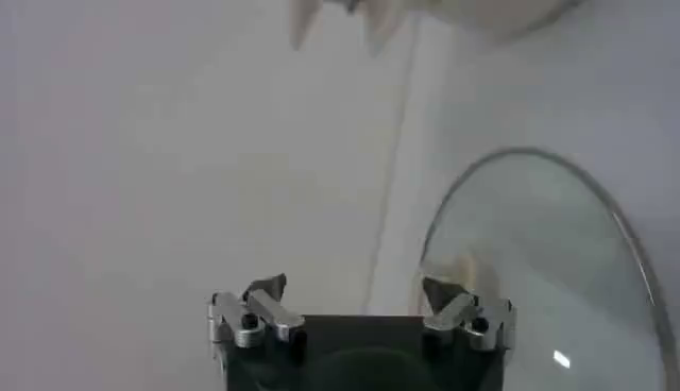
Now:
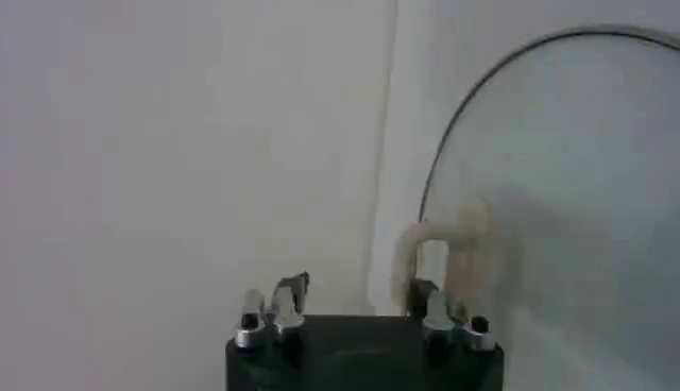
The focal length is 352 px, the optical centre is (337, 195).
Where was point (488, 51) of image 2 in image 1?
[476, 133]
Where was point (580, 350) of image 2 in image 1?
[537, 345]
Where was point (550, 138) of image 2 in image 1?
[518, 201]
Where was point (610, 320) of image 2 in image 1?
[554, 323]
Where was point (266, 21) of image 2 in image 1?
[295, 85]
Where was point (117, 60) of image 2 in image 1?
[169, 110]
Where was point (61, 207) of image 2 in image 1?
[103, 232]
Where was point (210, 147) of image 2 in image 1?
[240, 185]
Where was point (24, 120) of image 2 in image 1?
[85, 156]
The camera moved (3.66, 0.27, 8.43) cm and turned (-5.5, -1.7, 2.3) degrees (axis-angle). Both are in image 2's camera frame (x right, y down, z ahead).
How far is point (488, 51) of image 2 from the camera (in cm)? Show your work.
In image 1: (476, 133)
Lens distortion: small
Corrected for the turn = (476, 133) rotated by (5.5, 1.7, -2.3) degrees = (488, 90)
Disparity in y = 90 - 51 = 39 px
Pixels from centre = 90 - 195 = -105 px
Depth = (focal length · move down - pixels from centre · move ahead) / disparity = (352 · 0.27 - (-105) · 8.43) / 39 = (95.04 - (-885.15)) / 39 = 980.19 / 39 = 25.1 cm
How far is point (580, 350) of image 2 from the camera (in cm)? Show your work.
In image 1: (537, 345)
Lens distortion: small
Corrected for the turn = (537, 345) rotated by (5.5, 1.7, -2.3) degrees = (549, 301)
Disparity in y = 301 - 350 = -49 px
Pixels from centre = 301 - 195 = 106 px
Depth = (focal length · move down - pixels from centre · move ahead) / disparity = (352 · 0.27 - 106 · 8.43) / (-49) = (95.04 - 893.58) / (-49) = -798.54 / (-49) = 16.3 cm
